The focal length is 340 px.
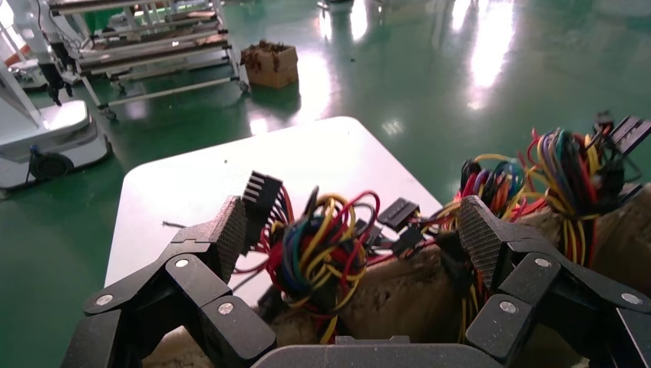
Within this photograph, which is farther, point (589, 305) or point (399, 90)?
point (399, 90)

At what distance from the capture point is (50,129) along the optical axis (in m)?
1.78

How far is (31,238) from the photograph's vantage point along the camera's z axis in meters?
1.59

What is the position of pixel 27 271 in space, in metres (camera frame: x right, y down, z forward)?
(-1.304, 0.366, 1.440)

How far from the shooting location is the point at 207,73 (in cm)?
304.6

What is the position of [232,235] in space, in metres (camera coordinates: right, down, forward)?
(-0.038, 0.019, 0.135)

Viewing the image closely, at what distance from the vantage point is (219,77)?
2946 millimetres

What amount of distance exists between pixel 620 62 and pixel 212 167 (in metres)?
3.38

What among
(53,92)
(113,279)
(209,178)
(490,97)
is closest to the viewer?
(113,279)

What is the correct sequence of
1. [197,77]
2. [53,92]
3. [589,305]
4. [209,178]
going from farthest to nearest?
[197,77]
[53,92]
[209,178]
[589,305]

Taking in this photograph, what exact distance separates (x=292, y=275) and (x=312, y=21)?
4.50 metres

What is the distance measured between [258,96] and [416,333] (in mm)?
2621

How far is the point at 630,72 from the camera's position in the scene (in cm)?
251.1

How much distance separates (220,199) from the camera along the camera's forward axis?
659 millimetres

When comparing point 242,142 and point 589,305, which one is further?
point 242,142

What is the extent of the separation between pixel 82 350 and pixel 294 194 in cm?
57.3

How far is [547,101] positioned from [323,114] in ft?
5.03

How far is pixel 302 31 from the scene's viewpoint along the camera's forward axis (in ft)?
12.68

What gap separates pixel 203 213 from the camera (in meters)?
0.64

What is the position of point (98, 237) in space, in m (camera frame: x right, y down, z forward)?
(-1.086, 0.235, 1.574)

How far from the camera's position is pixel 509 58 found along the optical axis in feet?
9.40

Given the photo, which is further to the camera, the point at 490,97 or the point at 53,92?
the point at 490,97

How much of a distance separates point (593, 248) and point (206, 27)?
288.4cm
